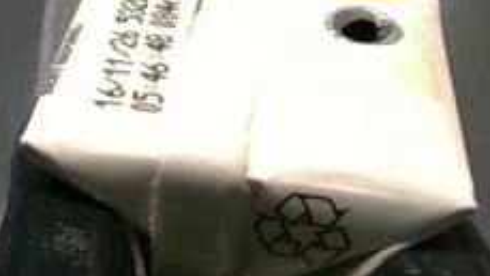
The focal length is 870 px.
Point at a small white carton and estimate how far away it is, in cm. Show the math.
Pixel: (253, 116)
Edges: (52, 78), (472, 181)
Apparent size = sqrt((472 - 52)**2 + (181 - 78)**2) = 432 px
True size ~ 3.6 cm
Depth = focal length * true size / apparent size = 870 * 3.6 / 432 = 7.2 cm
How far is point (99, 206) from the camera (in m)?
0.070
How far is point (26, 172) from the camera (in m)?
0.071
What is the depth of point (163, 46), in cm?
8.0
